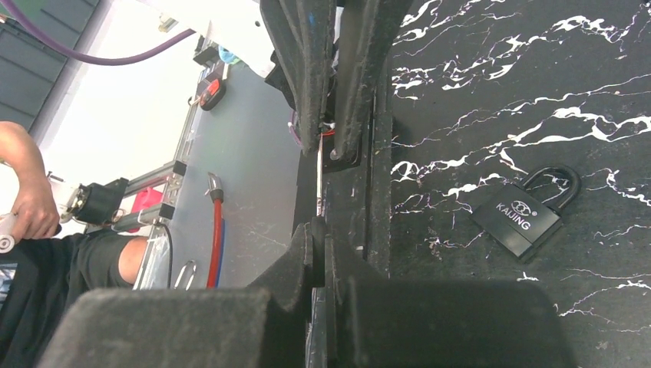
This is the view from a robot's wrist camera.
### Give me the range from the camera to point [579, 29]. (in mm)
Point [579, 29] sits about 330 mm away.

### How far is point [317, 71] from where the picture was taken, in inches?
Approximately 4 in.

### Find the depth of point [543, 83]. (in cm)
Roughly 33 cm.

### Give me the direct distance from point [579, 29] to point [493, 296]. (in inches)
Best guess: 16 in.

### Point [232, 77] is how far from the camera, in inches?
32 in, roughly.

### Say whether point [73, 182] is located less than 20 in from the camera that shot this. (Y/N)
N

